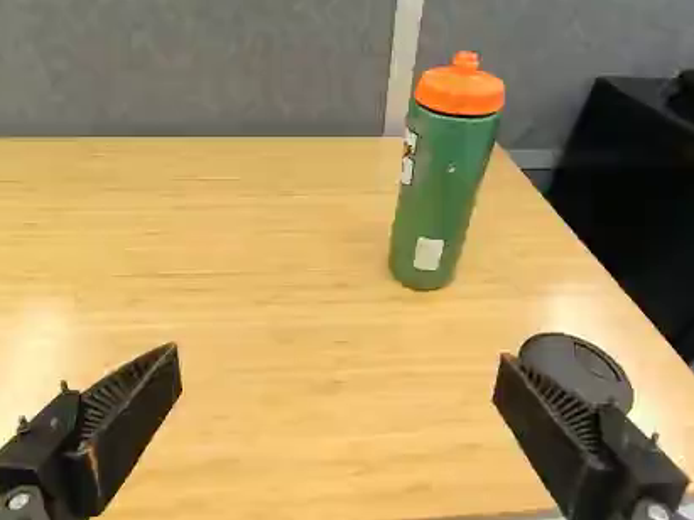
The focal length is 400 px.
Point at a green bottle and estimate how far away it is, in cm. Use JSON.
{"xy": [453, 113], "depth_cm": 29.8}
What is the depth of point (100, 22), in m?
0.580
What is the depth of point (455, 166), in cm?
32.2
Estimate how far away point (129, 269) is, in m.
0.422
